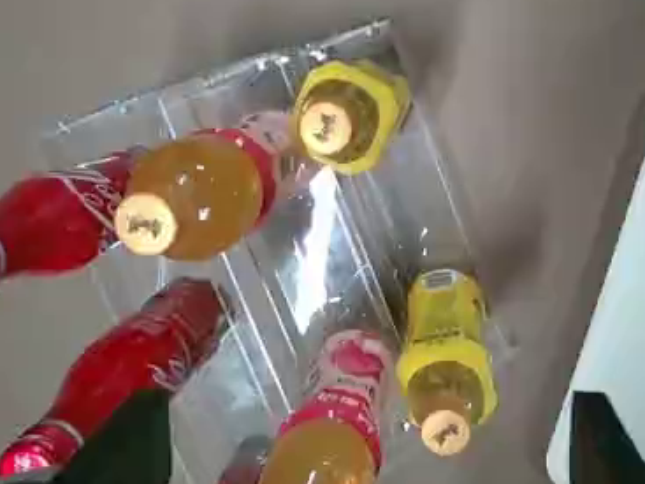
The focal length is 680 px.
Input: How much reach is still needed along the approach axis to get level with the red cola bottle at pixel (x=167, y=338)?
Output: 9.1 inches
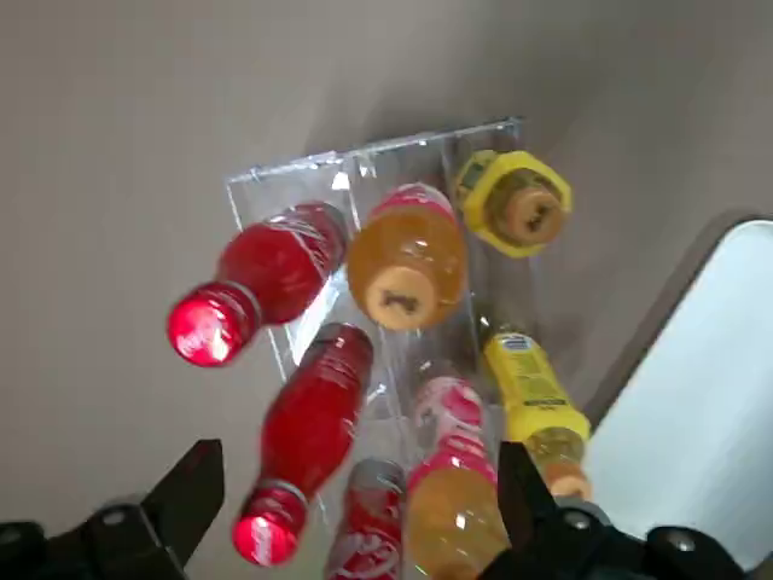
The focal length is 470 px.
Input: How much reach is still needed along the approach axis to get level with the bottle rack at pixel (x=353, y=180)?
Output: 13.1 inches
